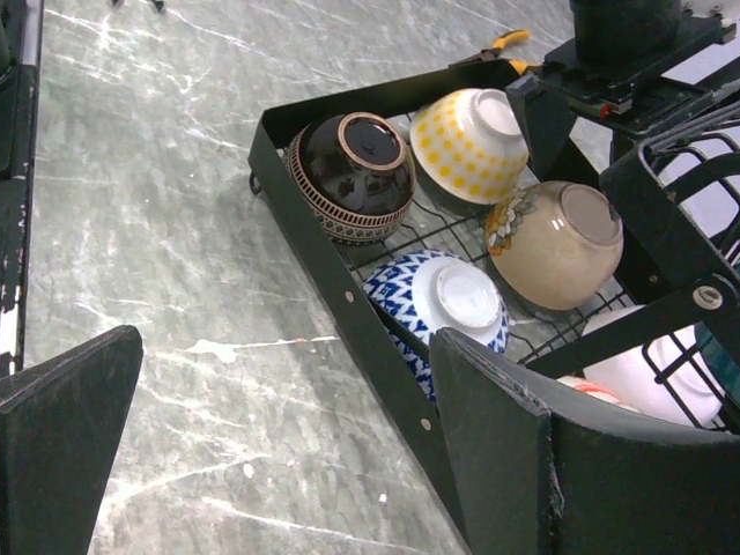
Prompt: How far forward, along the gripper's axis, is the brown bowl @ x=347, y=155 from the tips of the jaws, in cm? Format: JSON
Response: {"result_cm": 21}

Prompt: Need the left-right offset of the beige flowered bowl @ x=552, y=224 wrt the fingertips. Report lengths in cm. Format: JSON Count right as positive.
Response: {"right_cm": 20}

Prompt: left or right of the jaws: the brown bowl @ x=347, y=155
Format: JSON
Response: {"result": "right"}

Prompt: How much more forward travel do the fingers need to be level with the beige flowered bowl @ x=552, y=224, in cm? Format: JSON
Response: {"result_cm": 21}

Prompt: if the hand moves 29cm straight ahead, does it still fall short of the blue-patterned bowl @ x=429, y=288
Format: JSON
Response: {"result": false}

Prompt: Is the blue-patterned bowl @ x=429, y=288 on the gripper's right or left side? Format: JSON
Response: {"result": "right"}

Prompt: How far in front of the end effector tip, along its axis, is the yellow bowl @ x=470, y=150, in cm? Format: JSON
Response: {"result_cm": 28}

